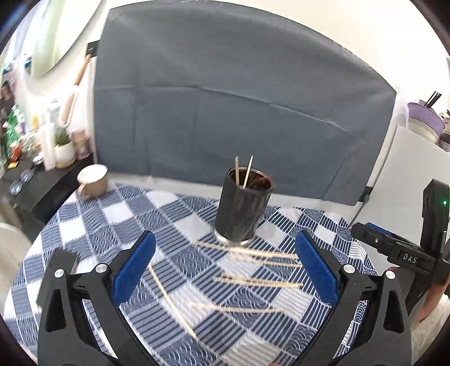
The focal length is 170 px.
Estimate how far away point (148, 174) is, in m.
0.574
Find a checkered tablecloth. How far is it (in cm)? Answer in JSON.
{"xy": [93, 225], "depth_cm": 33.5}
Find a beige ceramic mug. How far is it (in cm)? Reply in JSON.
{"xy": [93, 180], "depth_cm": 39.2}
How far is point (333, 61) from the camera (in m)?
0.375
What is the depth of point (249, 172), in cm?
40.4
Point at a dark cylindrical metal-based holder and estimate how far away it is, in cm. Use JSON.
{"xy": [242, 211], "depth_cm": 35.3}
